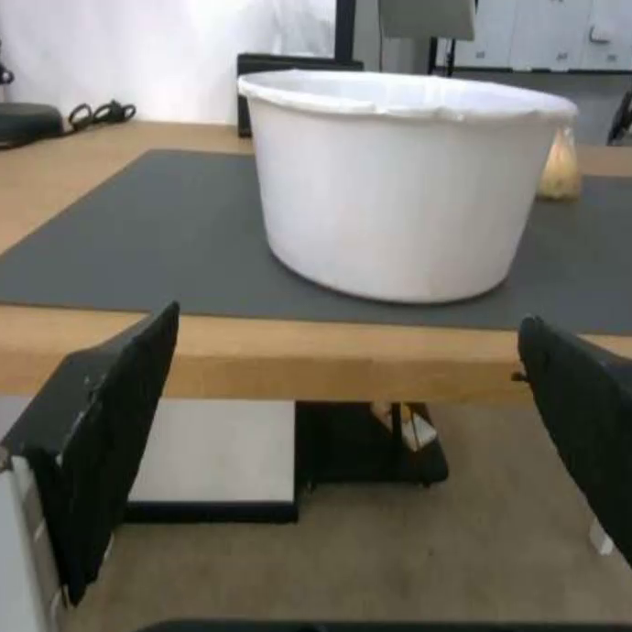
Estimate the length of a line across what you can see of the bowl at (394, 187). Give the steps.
Physical size ≈ 18.2 cm
Edge pixels: (257, 178), (534, 197)
Apparent size = √((534 - 257)² + (197 - 178)²) = 278 px
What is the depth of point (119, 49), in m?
0.790
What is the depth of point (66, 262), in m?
0.330
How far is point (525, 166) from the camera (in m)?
0.264
